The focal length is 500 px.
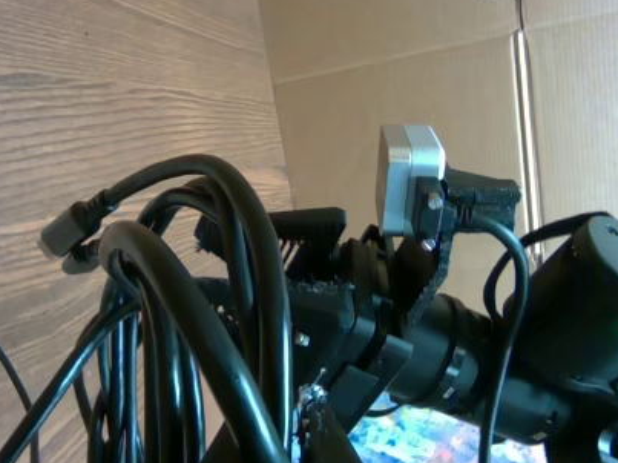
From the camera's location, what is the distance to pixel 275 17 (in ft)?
3.080

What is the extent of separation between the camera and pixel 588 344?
8.59 inches

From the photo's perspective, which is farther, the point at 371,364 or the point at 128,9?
the point at 128,9

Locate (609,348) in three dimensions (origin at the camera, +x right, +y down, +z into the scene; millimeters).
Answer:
(128, 50, 216)

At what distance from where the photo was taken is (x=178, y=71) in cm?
63.4

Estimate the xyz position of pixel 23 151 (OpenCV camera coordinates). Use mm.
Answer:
(-229, -65, 390)

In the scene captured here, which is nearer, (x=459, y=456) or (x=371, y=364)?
(x=371, y=364)

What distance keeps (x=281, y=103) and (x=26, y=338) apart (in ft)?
2.292

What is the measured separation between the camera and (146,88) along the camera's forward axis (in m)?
0.563

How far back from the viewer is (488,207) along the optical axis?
210 mm

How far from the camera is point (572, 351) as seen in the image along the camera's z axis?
0.731ft

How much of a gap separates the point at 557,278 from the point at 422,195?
77 mm

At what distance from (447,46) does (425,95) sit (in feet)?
0.283

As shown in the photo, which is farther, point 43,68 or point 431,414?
point 431,414

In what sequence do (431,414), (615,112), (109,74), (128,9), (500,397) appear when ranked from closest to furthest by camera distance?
(500,397) < (109,74) < (128,9) < (615,112) < (431,414)

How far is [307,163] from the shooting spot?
0.977 meters

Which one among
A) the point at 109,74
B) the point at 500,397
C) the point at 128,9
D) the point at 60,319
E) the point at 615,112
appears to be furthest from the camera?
the point at 615,112

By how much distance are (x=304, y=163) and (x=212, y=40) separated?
31.4 centimetres

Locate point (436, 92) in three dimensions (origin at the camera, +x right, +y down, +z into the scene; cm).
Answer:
(22.1, -24.2, 88.2)

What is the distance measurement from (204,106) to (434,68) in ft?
1.376

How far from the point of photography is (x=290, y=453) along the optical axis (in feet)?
0.242

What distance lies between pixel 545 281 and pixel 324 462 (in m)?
0.195

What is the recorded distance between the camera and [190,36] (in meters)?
0.675
